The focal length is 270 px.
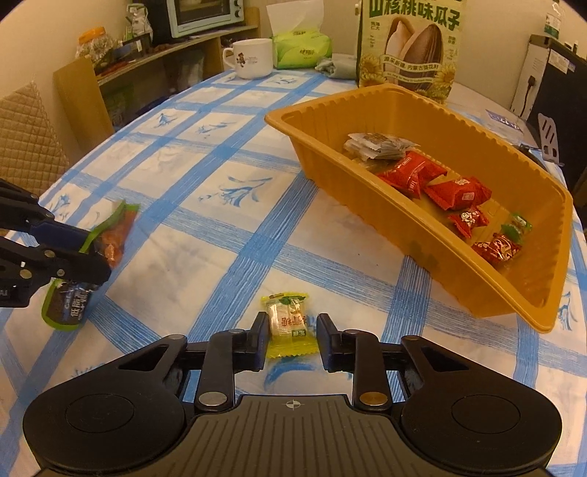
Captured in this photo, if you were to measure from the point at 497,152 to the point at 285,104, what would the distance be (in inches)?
12.17

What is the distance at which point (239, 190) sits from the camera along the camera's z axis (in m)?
0.26

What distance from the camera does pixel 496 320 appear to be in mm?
169

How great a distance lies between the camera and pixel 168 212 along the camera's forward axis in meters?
0.24

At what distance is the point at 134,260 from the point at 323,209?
173 millimetres

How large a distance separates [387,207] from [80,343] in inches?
10.14

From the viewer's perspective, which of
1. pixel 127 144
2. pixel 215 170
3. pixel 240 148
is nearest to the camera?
pixel 215 170

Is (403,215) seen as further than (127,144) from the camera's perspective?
No

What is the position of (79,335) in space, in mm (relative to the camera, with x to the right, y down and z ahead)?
(-173, 66, 164)

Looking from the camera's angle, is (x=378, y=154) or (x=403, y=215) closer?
(x=403, y=215)

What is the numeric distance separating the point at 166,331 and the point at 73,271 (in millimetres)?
77

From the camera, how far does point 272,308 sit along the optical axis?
0.15 metres

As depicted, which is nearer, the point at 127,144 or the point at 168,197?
the point at 168,197

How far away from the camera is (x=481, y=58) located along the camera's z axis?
26.46 inches

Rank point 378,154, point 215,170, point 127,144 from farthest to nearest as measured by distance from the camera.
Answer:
point 127,144, point 215,170, point 378,154

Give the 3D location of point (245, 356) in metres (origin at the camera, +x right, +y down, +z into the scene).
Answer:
(-0.016, 0.034, 0.086)

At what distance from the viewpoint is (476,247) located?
202 millimetres

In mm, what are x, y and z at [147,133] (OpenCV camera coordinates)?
(-230, -190, 358)

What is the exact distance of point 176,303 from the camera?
0.607 feet

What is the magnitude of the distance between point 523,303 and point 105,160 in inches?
19.13

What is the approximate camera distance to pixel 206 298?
188mm

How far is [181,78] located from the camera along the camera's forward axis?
1.02 metres

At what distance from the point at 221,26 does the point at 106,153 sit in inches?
41.88
